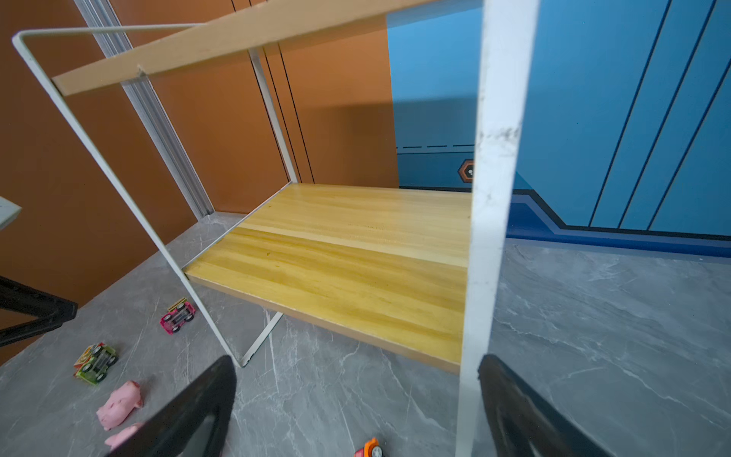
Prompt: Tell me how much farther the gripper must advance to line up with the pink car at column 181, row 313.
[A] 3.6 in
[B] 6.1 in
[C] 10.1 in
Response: C

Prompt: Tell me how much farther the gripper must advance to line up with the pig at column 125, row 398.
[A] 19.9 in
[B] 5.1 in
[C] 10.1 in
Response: B

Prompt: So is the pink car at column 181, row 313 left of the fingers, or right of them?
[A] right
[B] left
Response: B

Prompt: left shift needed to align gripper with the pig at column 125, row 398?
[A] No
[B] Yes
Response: B

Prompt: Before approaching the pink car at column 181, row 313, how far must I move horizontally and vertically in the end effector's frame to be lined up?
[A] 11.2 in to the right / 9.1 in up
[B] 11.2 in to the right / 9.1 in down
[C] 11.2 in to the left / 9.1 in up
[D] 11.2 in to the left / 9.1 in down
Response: D

